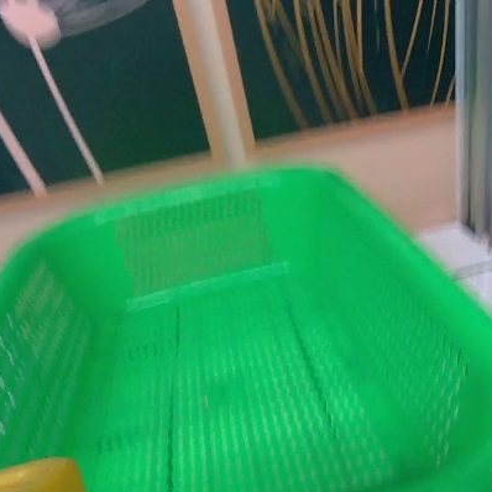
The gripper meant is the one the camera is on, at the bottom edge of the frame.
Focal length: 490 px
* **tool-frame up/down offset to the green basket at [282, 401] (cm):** down 12.9
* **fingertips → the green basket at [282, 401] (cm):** 23.0
